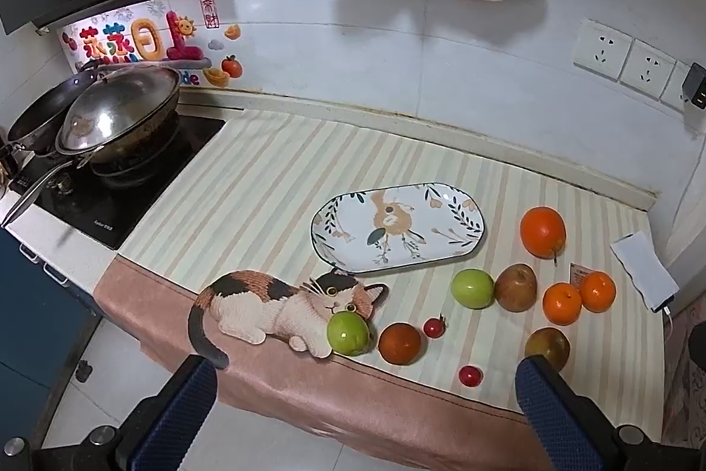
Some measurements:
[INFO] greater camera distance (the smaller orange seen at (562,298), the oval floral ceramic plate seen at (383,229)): The oval floral ceramic plate
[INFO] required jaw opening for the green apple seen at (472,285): 6.2 centimetres
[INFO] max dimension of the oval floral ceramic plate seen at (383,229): 27.8 centimetres
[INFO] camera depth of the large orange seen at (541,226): 52.5 centimetres
